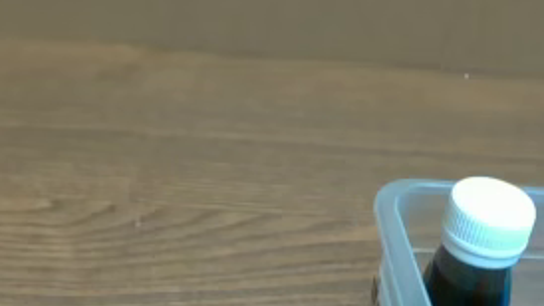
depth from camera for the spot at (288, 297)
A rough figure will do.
35 cm
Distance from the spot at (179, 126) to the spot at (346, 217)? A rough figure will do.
15 cm
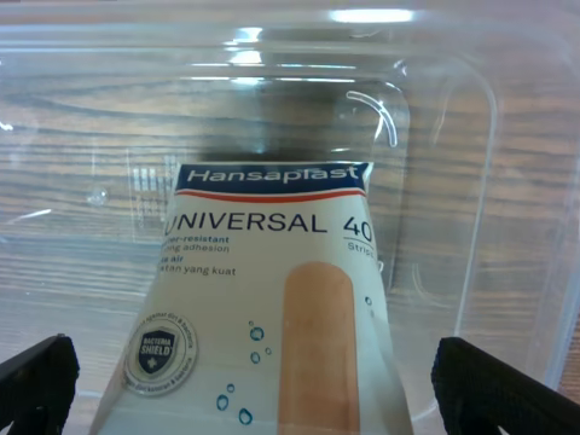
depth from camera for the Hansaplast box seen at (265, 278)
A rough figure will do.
11 cm
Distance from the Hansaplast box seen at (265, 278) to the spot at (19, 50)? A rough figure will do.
16 cm
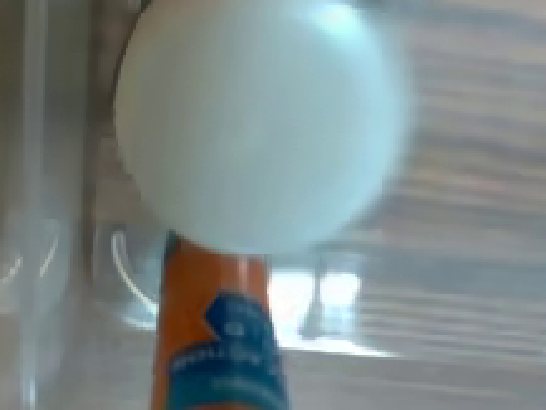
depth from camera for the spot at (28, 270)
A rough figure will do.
21 cm
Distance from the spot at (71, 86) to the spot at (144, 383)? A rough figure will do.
8 cm
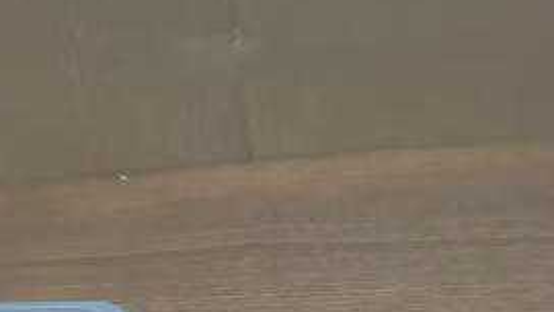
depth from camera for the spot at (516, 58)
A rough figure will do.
58 cm
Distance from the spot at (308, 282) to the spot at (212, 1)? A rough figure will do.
27 cm
